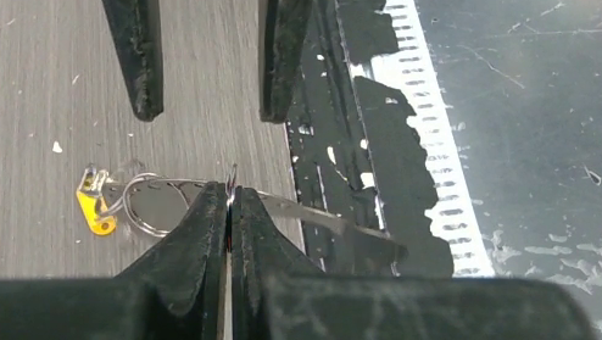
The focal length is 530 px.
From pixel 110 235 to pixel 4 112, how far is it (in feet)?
0.50

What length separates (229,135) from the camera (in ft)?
1.40

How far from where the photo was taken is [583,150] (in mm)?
430

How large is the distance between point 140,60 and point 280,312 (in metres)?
0.09

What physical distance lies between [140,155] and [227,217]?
32.5cm

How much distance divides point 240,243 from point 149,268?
0.064 feet

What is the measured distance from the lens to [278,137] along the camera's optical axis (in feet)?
1.40

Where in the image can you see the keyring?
(128, 202)

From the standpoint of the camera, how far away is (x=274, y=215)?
1.337 feet

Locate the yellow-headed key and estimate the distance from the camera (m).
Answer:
(95,205), 0.403 m

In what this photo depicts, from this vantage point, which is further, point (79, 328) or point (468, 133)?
point (468, 133)

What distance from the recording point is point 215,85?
441 mm

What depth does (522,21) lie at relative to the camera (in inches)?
18.38

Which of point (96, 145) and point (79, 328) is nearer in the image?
point (79, 328)

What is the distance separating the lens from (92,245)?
1.291 ft

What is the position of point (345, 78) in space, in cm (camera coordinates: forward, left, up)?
(44.6, -3.6, 7.7)

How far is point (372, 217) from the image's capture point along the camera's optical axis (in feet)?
1.34

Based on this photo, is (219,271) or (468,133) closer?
(219,271)

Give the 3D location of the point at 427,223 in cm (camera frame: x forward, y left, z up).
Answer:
(40.7, -9.1, -3.9)
